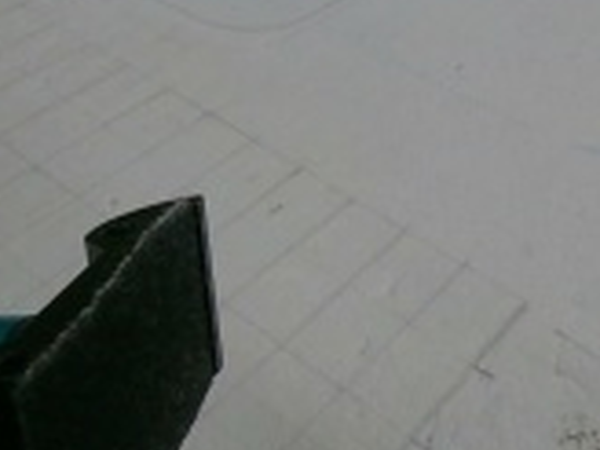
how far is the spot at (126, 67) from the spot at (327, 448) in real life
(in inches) approximately 6.1 in
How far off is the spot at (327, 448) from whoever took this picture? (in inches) approximately 6.9 in
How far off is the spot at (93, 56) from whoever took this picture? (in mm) approximately 282 mm
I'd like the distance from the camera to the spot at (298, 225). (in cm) approximately 22.2 cm
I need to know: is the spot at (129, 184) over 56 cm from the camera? no
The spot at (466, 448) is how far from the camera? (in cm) approximately 17.2 cm
